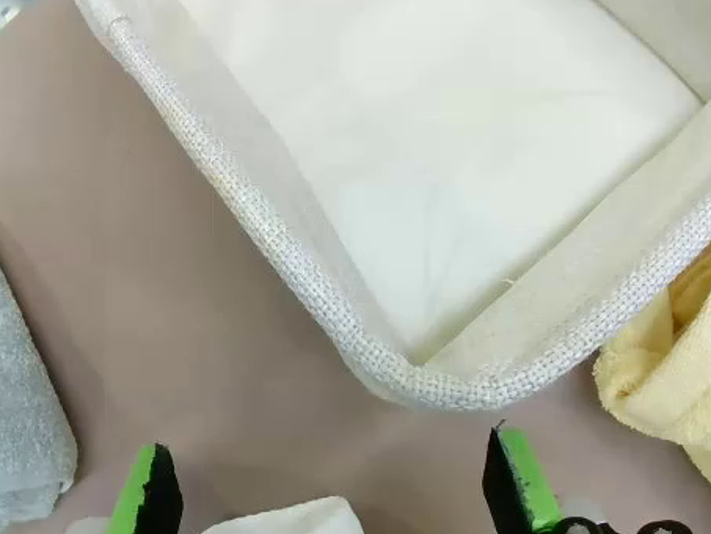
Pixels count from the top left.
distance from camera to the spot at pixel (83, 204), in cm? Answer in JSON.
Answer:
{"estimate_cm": 26.4}
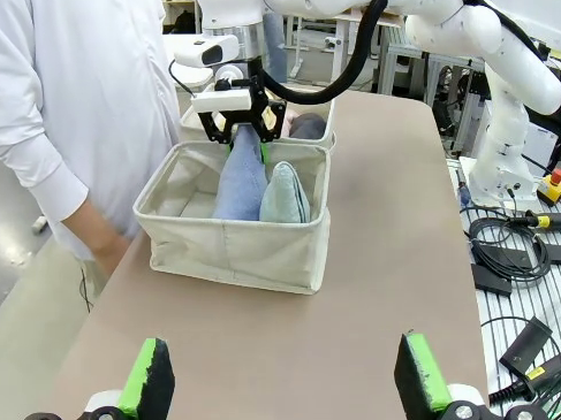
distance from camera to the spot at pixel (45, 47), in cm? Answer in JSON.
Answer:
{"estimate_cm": 55.8}
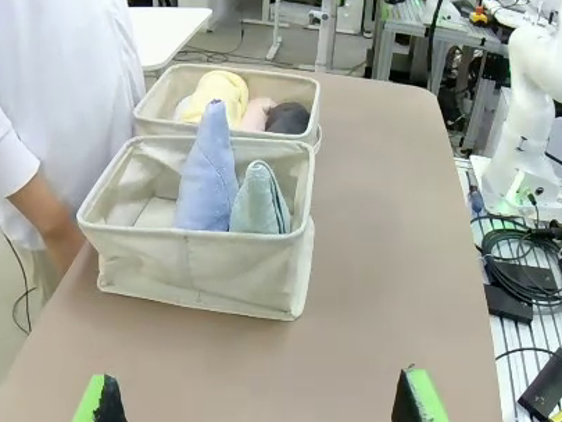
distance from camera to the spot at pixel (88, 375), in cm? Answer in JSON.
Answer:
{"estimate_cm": 53.6}
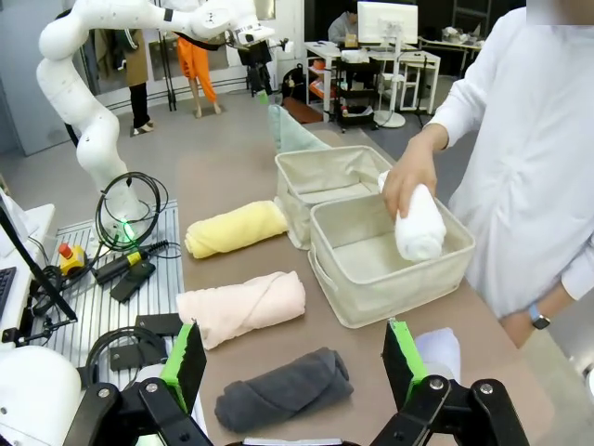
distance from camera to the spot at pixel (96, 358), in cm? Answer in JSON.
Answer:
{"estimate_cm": 67.5}
